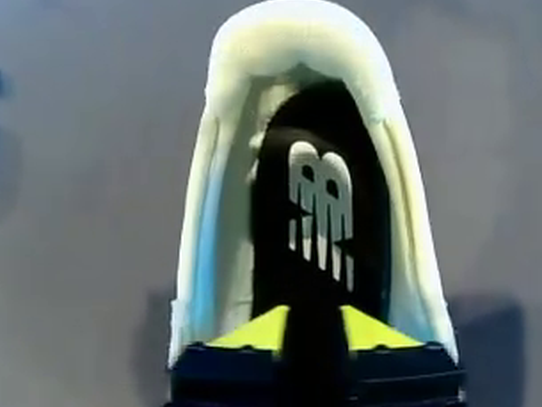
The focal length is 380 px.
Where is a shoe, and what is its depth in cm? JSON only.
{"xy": [306, 199], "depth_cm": 13.6}
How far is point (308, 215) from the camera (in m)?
0.136
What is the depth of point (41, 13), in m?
0.216
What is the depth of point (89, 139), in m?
0.198
